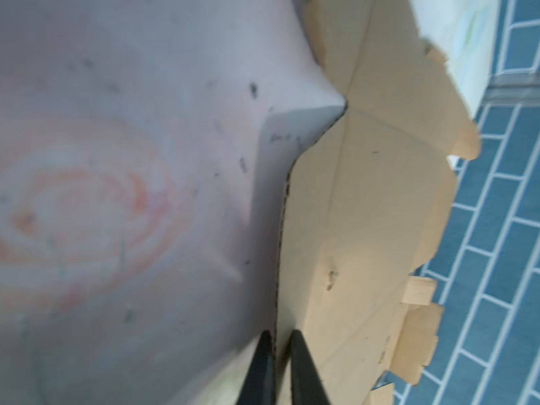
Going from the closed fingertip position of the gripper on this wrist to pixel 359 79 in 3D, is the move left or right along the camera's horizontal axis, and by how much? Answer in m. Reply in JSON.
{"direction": "right", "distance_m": 0.035}

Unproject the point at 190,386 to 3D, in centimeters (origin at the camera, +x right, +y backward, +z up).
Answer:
(-2.8, -7.9, -6.1)

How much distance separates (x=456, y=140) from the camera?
0.245 meters

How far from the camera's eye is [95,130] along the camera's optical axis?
0.149ft

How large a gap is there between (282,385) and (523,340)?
1.492 feet

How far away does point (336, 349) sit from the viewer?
169mm

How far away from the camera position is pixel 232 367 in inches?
3.65

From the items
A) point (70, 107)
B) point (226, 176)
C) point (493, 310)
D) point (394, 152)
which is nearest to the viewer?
point (70, 107)

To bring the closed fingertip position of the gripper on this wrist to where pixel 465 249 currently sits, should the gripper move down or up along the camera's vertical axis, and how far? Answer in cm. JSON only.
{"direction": "down", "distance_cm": 2.4}

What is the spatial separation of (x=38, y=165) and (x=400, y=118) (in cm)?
15.5

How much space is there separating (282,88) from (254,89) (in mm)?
11

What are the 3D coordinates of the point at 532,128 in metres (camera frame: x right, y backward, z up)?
(0.440, -0.371, 0.118)

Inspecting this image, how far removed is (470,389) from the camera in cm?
34.4

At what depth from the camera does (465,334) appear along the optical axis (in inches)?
14.26

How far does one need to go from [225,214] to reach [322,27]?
2.51 inches

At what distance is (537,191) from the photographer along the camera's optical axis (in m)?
0.349

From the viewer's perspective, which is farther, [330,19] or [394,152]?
[394,152]

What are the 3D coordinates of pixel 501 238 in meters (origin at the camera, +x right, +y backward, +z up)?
(0.386, -0.362, -0.056)

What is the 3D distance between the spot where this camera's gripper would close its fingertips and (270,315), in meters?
0.012

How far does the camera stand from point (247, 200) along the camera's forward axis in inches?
2.96

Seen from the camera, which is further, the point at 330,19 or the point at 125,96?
the point at 330,19

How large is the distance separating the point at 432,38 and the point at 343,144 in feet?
0.376

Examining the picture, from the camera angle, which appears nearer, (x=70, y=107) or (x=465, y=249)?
(x=70, y=107)

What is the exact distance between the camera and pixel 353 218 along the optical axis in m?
0.128

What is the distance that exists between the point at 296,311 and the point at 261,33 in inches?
3.76

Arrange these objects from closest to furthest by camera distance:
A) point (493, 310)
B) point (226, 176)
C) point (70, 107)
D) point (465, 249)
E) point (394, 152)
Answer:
point (70, 107)
point (226, 176)
point (394, 152)
point (493, 310)
point (465, 249)

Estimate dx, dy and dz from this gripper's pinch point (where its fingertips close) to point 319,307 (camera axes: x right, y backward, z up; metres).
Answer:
(0.026, -0.036, -0.002)
